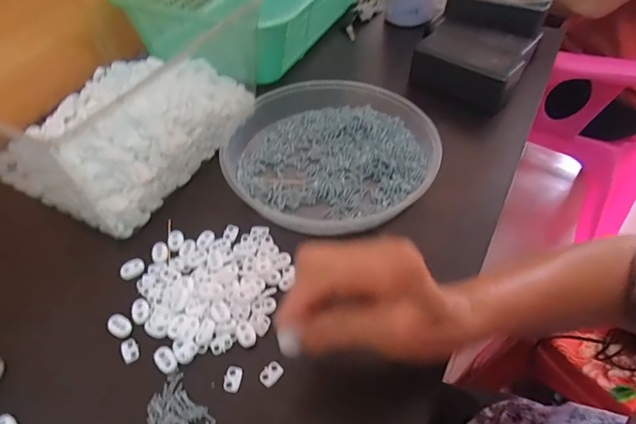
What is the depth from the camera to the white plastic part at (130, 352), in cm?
34.7
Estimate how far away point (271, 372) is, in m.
0.326
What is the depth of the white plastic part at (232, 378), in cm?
32.7
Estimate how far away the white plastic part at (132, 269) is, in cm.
39.6
